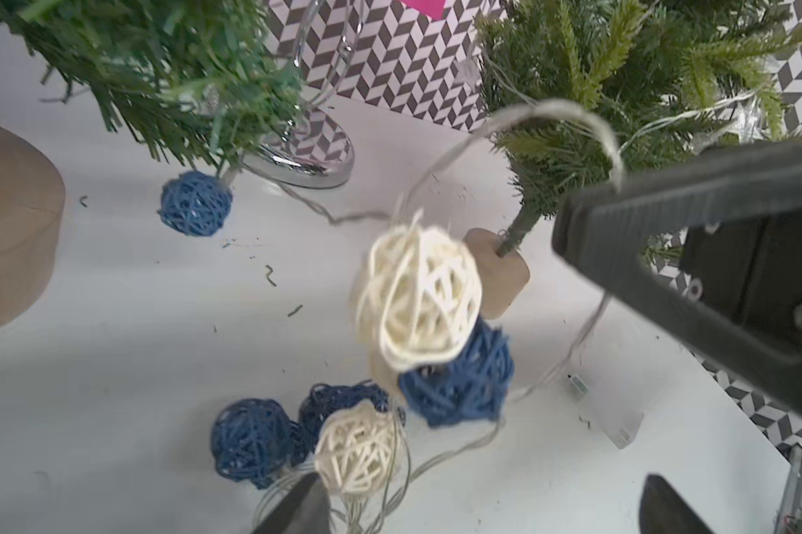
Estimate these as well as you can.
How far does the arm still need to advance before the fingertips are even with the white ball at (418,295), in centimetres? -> About 1.9 centimetres
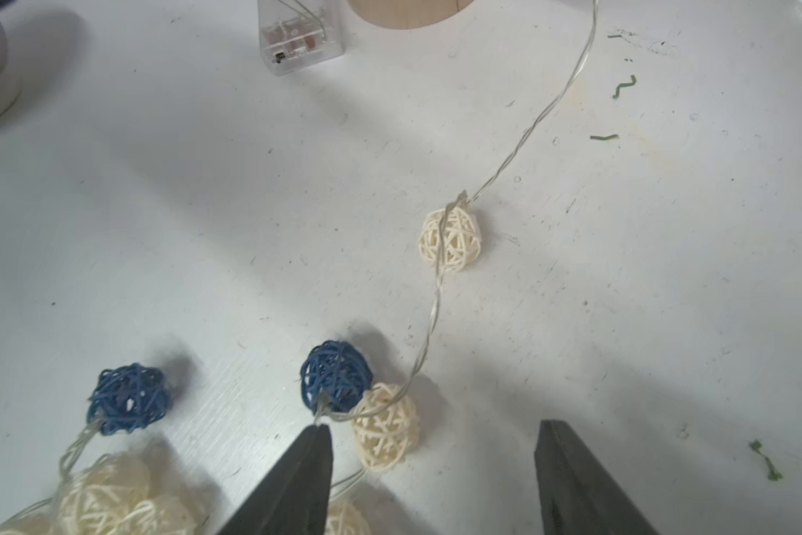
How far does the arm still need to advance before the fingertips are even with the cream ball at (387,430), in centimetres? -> About 3.9 centimetres
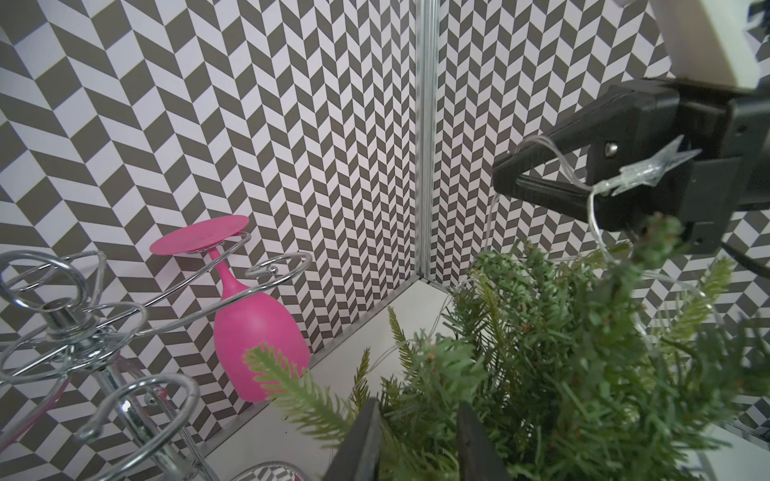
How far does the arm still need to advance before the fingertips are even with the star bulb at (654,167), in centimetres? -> About 6.5 centimetres
